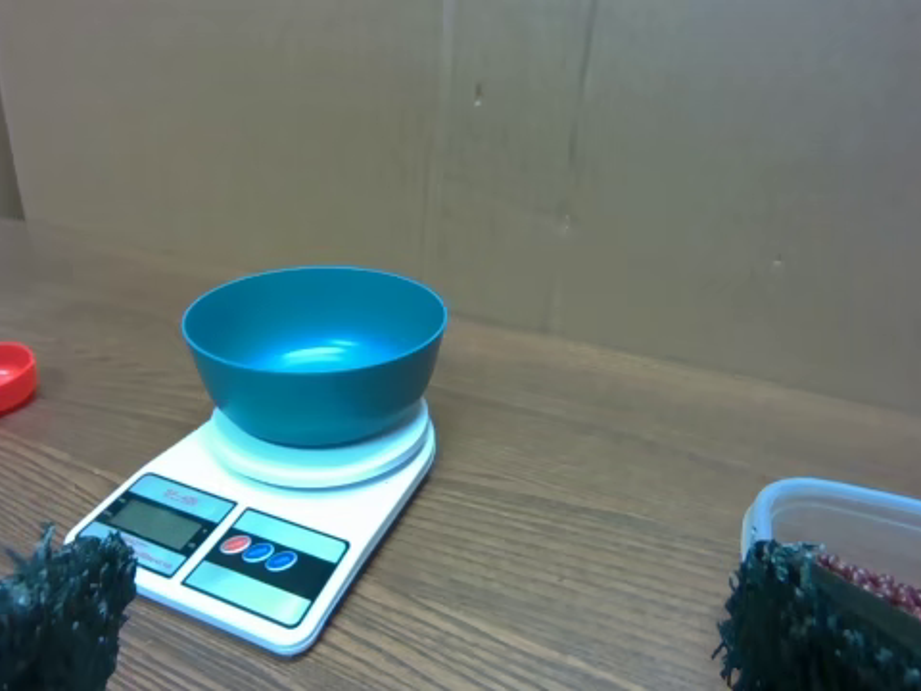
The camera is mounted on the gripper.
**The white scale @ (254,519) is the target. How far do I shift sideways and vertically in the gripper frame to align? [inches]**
left: 4.0 in, down: 6.3 in

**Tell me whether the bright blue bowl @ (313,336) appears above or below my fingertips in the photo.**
above

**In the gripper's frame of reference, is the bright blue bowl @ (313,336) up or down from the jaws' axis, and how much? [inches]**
down: 4.8 in

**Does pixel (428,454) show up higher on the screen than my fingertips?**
yes

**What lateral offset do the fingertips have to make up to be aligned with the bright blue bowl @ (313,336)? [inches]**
left: 3.9 in

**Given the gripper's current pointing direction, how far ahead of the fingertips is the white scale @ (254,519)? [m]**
0.198 m

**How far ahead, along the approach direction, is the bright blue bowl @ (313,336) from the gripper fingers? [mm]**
364 mm

